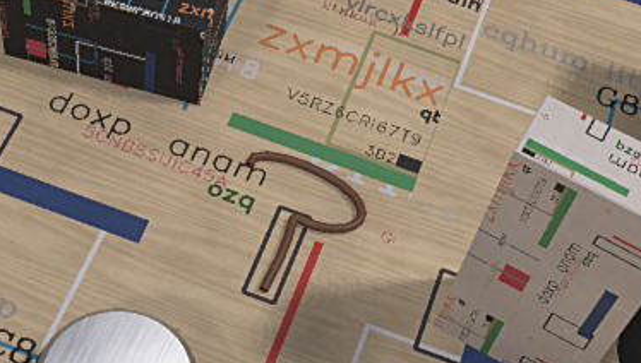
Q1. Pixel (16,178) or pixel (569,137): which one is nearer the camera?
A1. pixel (569,137)

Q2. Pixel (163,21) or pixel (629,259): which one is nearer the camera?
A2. pixel (629,259)

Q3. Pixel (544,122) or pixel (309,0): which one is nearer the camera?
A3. pixel (544,122)

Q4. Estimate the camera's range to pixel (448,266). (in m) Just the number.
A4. 0.767

